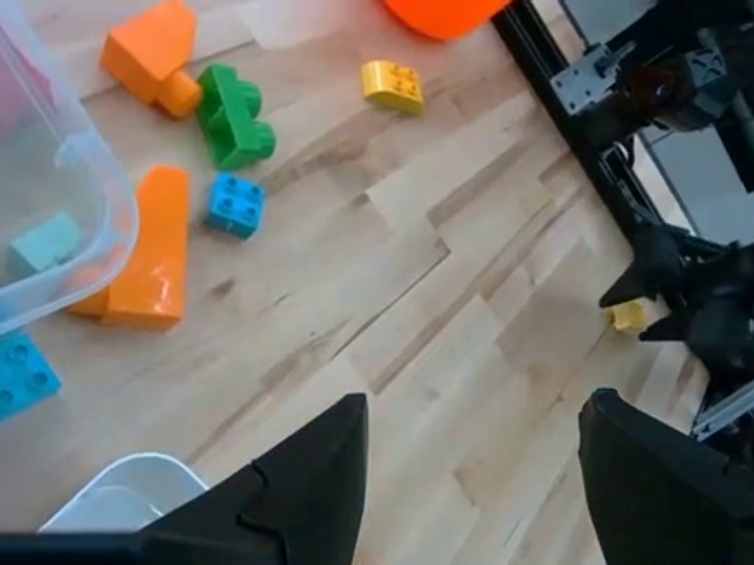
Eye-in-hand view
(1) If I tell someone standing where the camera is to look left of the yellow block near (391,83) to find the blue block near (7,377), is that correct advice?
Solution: Yes
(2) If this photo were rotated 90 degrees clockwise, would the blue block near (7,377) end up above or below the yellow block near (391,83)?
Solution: Above
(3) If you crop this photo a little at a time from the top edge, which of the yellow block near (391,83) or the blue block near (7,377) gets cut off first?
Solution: The yellow block
